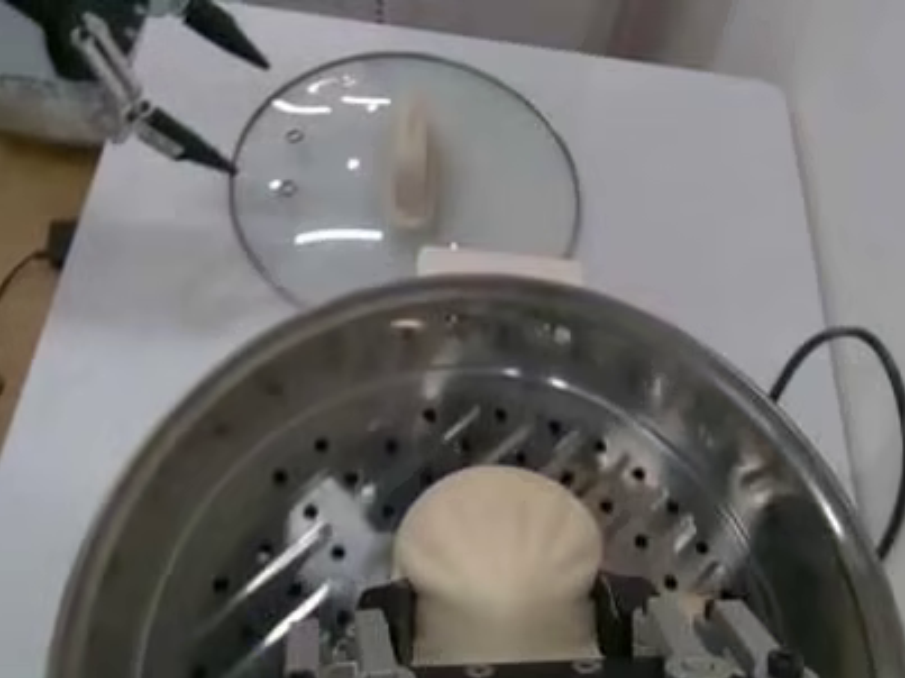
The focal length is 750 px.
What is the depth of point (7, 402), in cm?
126.4
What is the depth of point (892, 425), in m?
0.492
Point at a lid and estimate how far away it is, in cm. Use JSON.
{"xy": [324, 158], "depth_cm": 58.0}
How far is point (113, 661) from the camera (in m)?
0.266
